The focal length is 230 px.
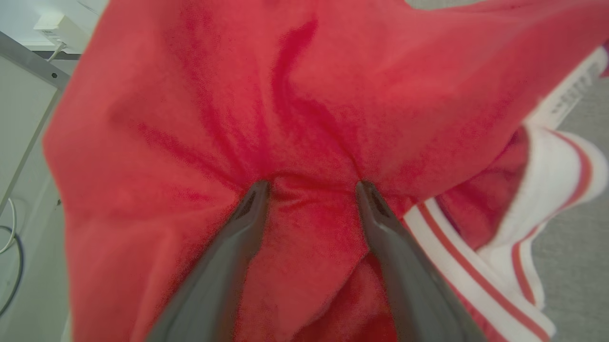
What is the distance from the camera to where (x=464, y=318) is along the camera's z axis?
0.053 m
